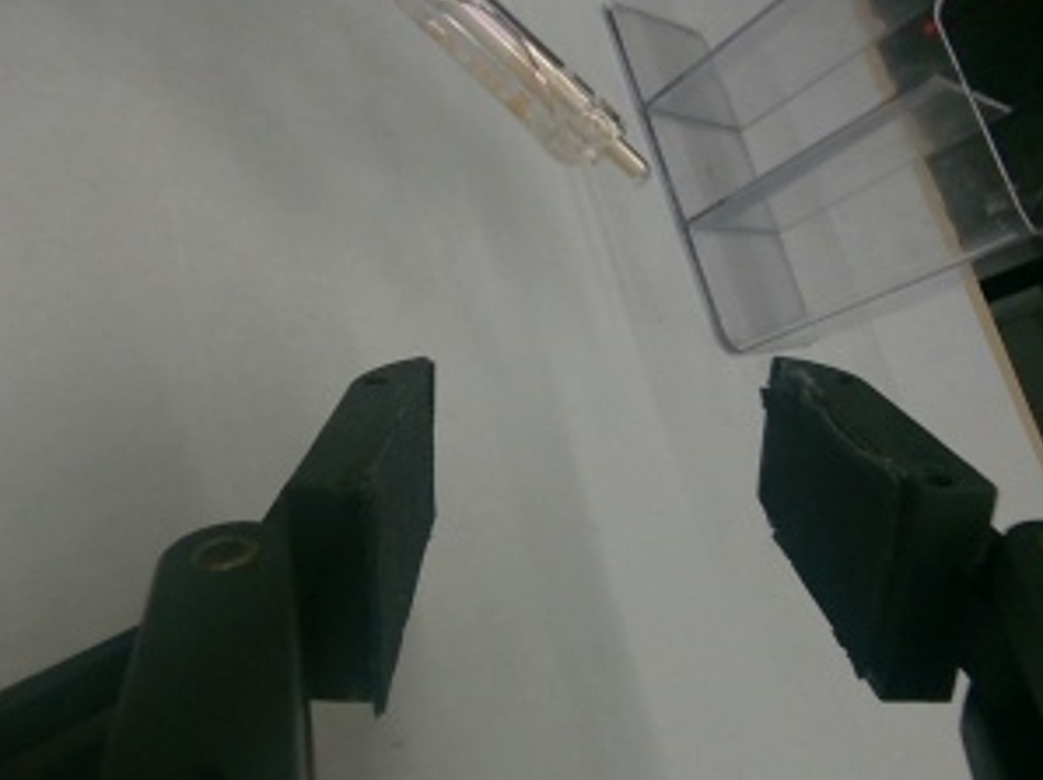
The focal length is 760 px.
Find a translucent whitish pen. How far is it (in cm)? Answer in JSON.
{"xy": [477, 33], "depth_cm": 13.9}
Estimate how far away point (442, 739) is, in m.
0.136
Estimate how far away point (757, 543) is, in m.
0.211
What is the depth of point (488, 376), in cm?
17.1
